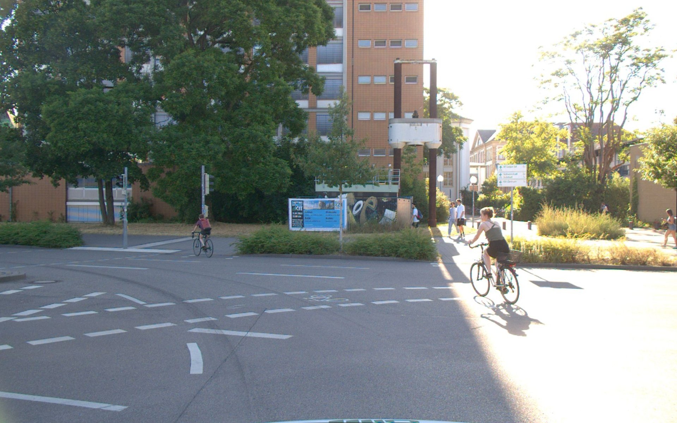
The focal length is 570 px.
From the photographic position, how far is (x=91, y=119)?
2970 cm

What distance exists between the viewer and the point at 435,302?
10574 mm

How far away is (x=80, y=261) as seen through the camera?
64.5ft

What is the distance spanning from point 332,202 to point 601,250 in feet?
49.5

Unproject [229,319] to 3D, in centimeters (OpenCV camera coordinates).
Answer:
(-173, 161, 864)

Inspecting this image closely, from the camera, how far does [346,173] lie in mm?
21378

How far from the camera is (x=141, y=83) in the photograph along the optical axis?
115 feet

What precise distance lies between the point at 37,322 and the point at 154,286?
429cm

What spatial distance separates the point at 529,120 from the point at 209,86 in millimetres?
37769

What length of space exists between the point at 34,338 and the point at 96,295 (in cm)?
410

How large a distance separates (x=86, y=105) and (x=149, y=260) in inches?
535

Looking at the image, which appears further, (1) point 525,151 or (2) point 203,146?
(1) point 525,151

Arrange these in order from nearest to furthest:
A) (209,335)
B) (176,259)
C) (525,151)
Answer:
(209,335) → (176,259) → (525,151)

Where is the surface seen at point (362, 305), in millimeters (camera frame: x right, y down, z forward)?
(328, 1645, 10053)

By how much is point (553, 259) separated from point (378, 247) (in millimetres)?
6173

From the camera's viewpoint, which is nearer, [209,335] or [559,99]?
[209,335]

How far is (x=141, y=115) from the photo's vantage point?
3134cm

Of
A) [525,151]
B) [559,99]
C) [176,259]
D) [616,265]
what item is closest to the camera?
[616,265]

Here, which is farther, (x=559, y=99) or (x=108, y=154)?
(x=559, y=99)

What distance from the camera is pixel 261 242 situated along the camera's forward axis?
74.6 feet

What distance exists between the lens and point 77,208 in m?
48.5

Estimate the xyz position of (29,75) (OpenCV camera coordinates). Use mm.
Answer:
(-17161, -6885, 31011)

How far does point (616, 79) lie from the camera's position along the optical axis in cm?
5113
